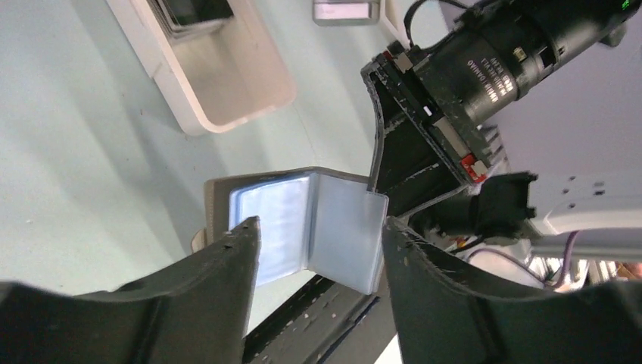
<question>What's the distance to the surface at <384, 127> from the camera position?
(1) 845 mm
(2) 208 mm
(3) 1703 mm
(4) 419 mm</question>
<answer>(2) 208 mm</answer>
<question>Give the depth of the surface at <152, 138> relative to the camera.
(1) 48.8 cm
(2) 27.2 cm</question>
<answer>(2) 27.2 cm</answer>
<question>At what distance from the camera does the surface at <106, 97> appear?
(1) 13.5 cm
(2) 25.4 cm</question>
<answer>(2) 25.4 cm</answer>
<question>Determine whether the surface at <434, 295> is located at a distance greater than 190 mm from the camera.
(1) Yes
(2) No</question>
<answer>(2) No</answer>
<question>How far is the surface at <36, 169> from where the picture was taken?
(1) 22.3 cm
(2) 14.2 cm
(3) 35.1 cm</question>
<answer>(1) 22.3 cm</answer>
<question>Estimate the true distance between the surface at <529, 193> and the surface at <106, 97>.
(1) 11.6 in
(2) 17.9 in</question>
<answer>(2) 17.9 in</answer>
